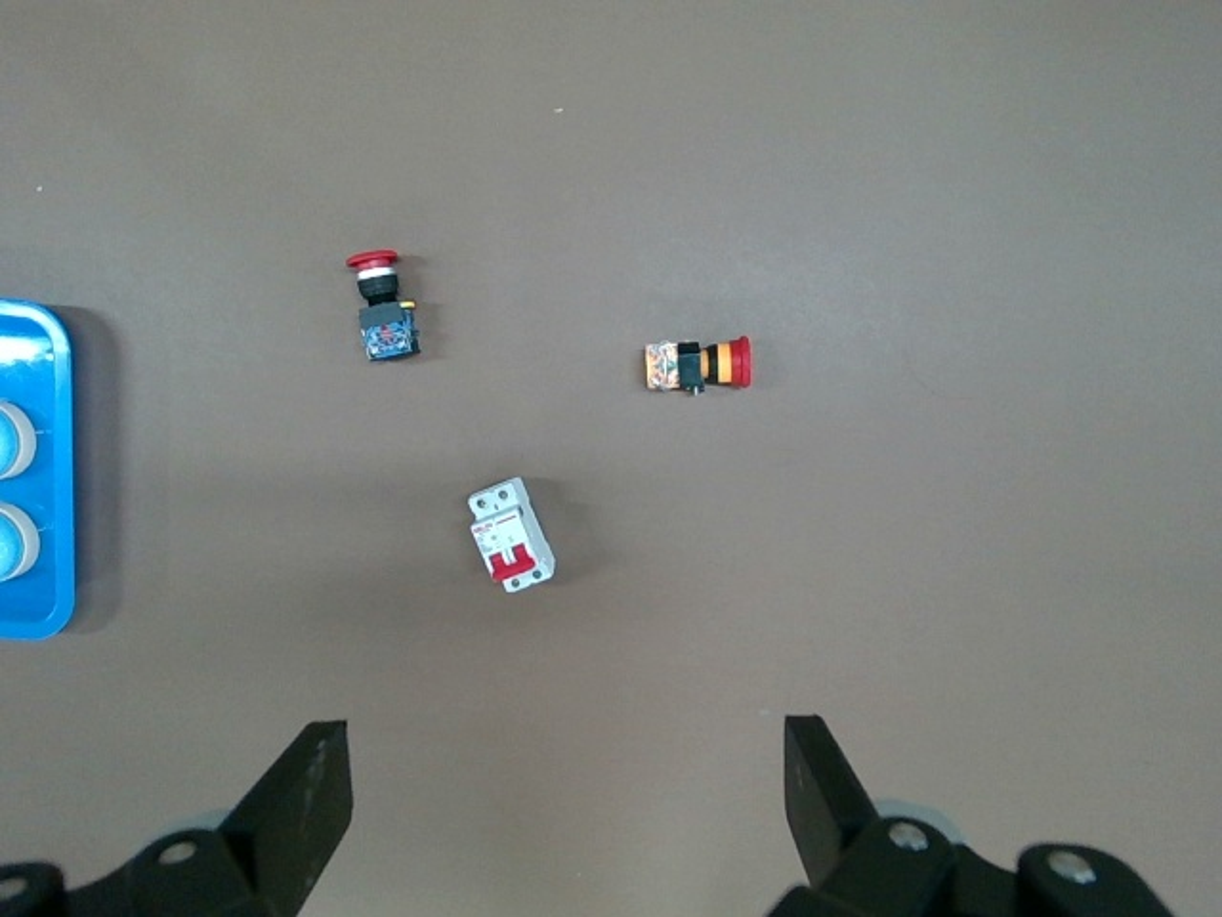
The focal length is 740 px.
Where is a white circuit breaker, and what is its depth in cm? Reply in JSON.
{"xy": [516, 549], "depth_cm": 51.9}
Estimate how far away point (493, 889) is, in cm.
62.1
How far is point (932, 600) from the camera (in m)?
0.581
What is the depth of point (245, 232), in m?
0.563
